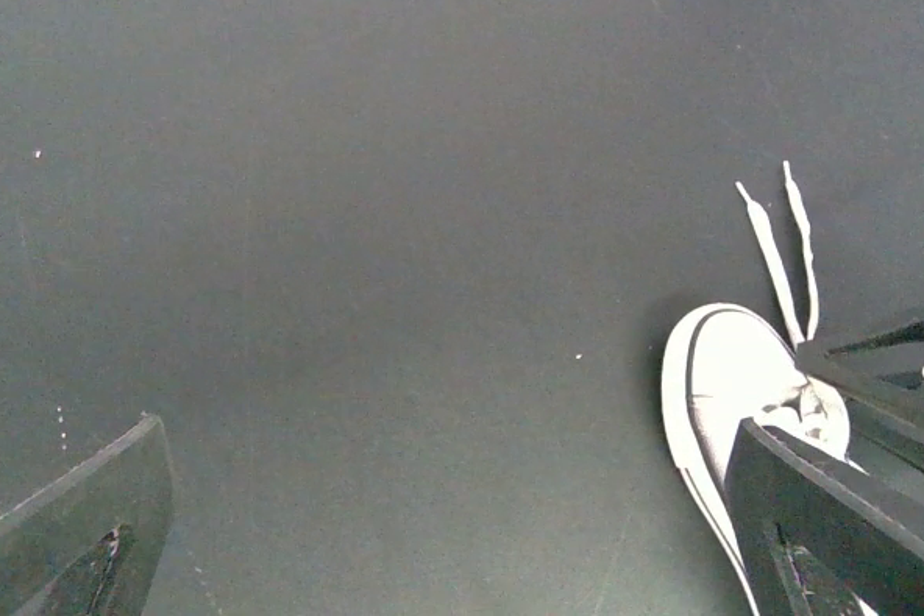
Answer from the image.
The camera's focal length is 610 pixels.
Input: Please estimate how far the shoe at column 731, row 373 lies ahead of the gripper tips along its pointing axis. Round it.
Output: about 19 cm
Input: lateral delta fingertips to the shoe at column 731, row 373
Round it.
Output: right by 15 cm
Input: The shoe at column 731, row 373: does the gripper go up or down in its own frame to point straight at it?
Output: down
